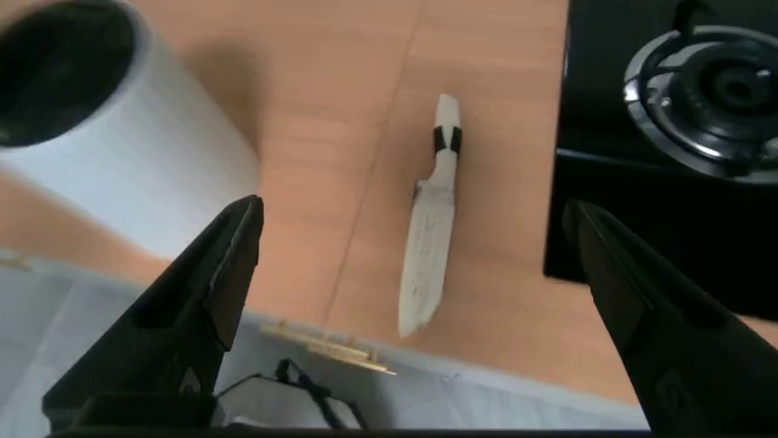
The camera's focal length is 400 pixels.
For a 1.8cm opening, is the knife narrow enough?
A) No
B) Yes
A
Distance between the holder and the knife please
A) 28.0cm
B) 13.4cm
A
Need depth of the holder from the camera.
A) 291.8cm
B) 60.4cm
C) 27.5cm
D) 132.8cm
C
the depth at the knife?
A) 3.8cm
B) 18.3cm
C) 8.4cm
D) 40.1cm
D
